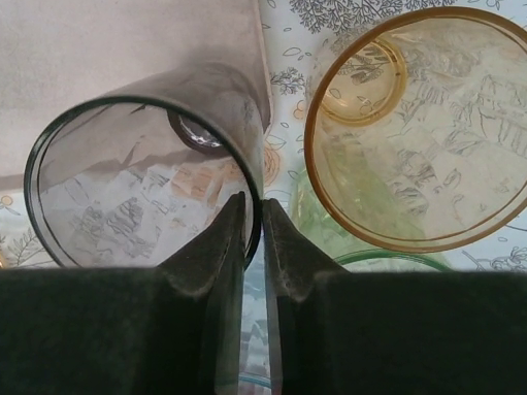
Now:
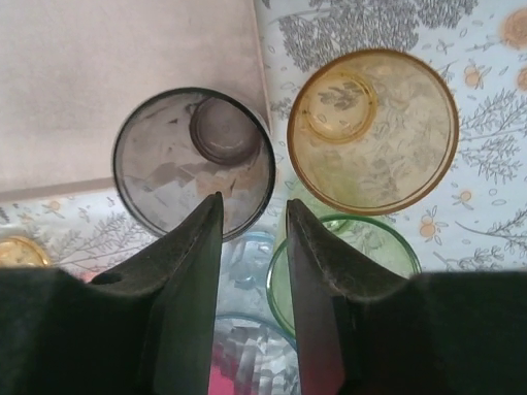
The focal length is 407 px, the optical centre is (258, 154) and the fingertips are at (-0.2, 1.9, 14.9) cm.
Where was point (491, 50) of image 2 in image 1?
out of view
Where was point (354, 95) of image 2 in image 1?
[377, 64]
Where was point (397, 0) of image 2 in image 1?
out of view
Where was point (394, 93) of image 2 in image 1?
[433, 62]
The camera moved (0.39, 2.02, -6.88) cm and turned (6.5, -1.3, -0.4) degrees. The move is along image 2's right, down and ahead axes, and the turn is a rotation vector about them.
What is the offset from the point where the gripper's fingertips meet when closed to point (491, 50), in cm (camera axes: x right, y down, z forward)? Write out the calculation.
Same point in image 1: out of view, so can't triangulate
Estimated depth ≈ 31.6 cm
Right of the camera ≈ 18.3 cm
Down from the camera ≈ -8.2 cm
From the fingertips = (right, down, depth) − fingertips = (18.3, -8.2, 31.6) − (-0.2, 1.9, 14.9) = (18.5, -10.1, 16.7) cm
Would closing now pinch that exact spot? no
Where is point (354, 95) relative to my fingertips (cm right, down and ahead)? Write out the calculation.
Same point in image 1: (377, 64)
Lens distortion: small
With the camera's turn undone = (377, 64) rotated by (-6.5, 1.3, 0.4) degrees = (385, 112)
Disparity in x = 385 − 354 = 31 px
Pixels from centre = 385 − 258 = 127 px
Depth = (focal length × move right − pixels from centre × move ahead) / disparity = (407 × 0.39 − 127 × (-6.88)) / 31 = (158.73 − (-873.76)) / 31 = 1032.49 / 31 = 33.3 cm
Right of the camera = (x − centre x) × depth / focal length = (354 − 258) × 33.3 / 407 = 7.9 cm
Down from the camera = (y − centre y) × depth / focal length = (95 − 154) × 33.3 / 407 = -4.8 cm
From the fingertips = (right, down, depth) − fingertips = (7.9, -4.8, 33.3) − (-0.2, 1.9, 14.9) = (8.1, -6.7, 18.4) cm
Would closing now pinch that exact spot? no
